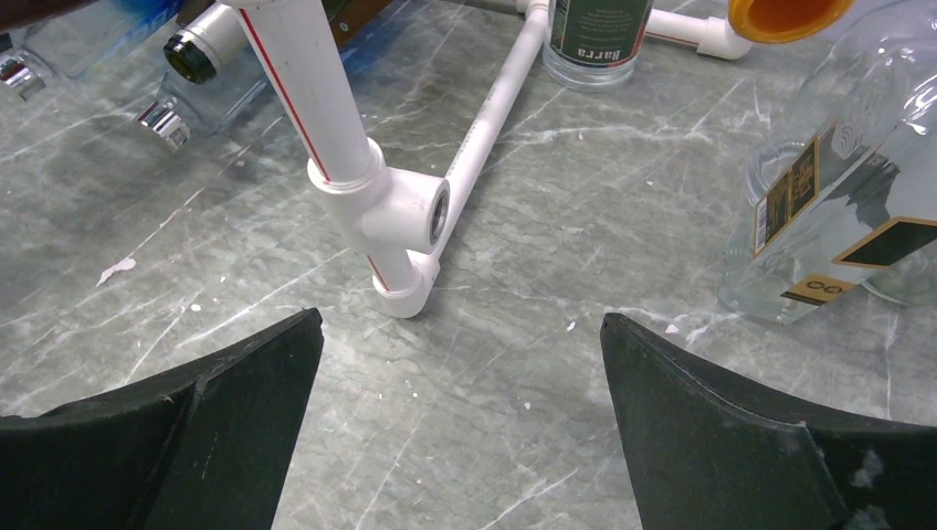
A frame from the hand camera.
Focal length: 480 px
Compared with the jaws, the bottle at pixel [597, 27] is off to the right.
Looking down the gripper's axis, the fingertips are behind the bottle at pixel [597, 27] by 33 cm.
